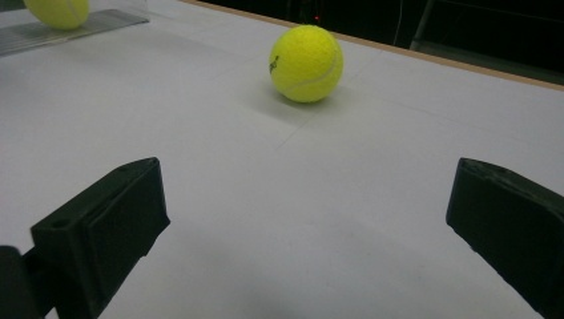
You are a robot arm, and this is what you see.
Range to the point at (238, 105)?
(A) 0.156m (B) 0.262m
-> (B)
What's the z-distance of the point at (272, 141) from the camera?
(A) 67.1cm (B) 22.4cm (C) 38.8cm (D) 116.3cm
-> (B)
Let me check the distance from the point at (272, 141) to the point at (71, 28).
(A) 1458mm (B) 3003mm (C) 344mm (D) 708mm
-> (C)
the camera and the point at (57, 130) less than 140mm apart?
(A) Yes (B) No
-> (B)
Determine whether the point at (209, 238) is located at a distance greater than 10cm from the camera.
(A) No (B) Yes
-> (B)
